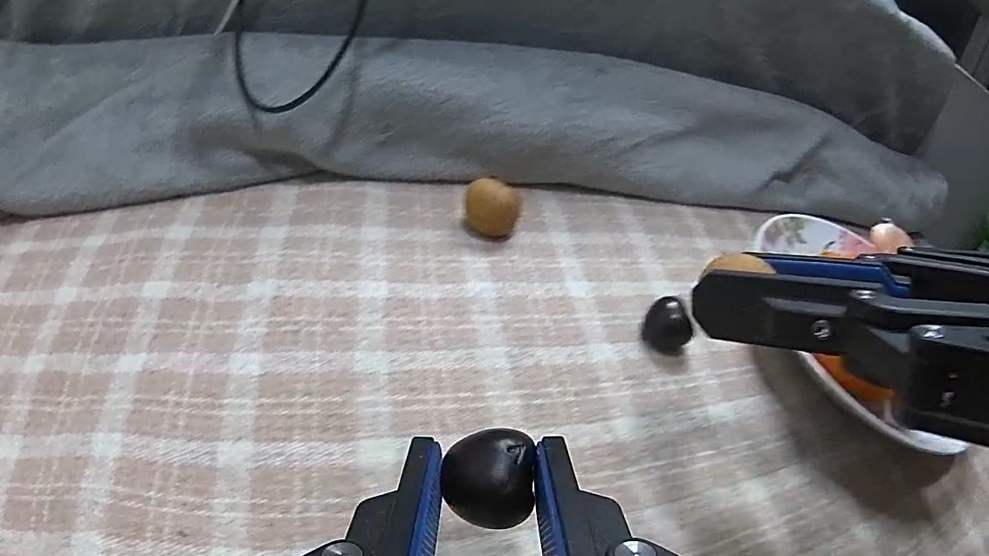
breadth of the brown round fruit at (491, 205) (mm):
28
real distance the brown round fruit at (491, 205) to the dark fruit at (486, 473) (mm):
165
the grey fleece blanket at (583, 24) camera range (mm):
294
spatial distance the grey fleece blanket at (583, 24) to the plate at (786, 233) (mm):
178
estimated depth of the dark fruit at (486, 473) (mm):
113
